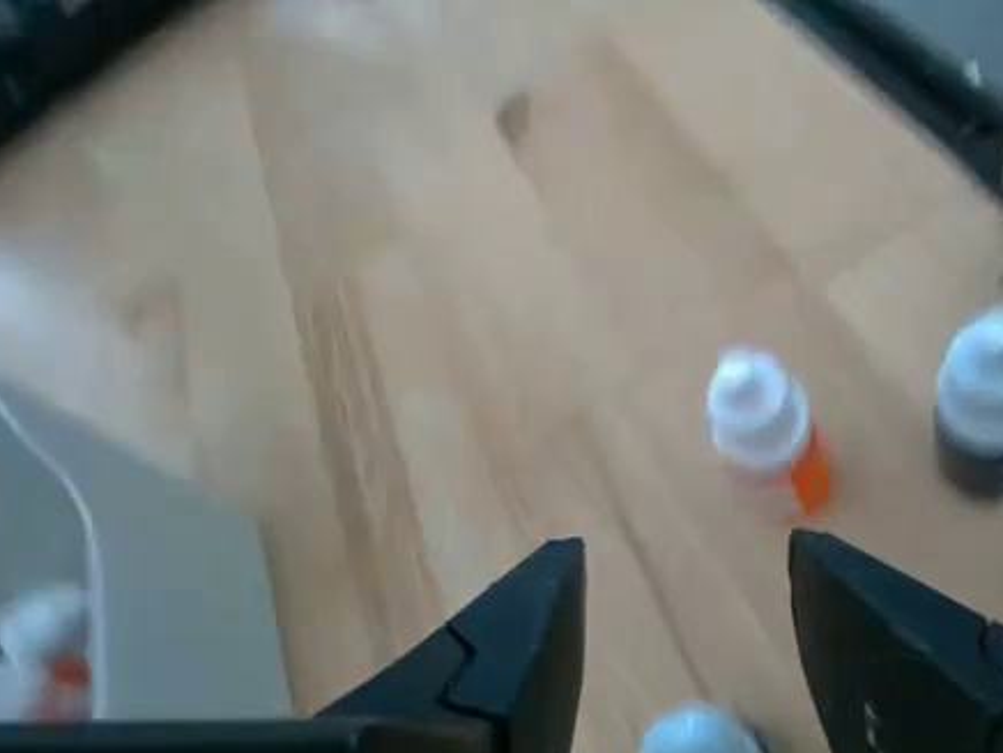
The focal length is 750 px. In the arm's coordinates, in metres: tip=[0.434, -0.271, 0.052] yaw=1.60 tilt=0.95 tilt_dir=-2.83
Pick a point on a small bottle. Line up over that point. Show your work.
Small bottle: pixel (762, 429)
Going straight down, the gripper lands at: (760, 644)
Gap right in the picture ≈ 0.012 m
Gap up in the picture ≈ 0.025 m
Picture right, in the arm's axes = (cos(yaw), sin(yaw)) = (cos(1.60), sin(1.60)) = (-0.029, 1.000)
Picture up, in the arm's axes = (-sin(yaw), cos(yaw)) = (-1.000, -0.029)
Move = gap right · picture right + gap up · picture up = 0.012 · (-0.029, 1.000) + 0.025 · (-1.000, -0.029) = (-0.025, 0.011) m
Target = tip + move = (0.434, -0.271) + (-0.025, 0.011) = (0.409, -0.260) m
Length of the move = √((-0.025)² + 0.011²) = 0.027 m
Lined up before the move (within 0.02 m)? 0.027 ≥ 0.02, so no
